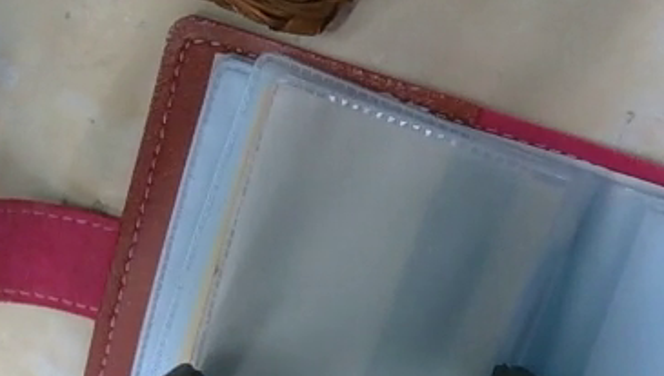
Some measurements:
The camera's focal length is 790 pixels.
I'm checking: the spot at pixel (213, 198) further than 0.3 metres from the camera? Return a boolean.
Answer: False
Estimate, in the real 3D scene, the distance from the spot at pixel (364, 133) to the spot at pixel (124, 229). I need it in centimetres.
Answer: Approximately 5.2 centimetres.
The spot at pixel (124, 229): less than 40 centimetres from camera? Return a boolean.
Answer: True
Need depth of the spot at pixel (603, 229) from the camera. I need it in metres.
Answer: Approximately 0.140 metres.
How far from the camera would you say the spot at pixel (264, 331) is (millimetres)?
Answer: Approximately 148 millimetres.
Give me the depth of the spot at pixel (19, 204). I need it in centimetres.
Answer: Approximately 15.3 centimetres.
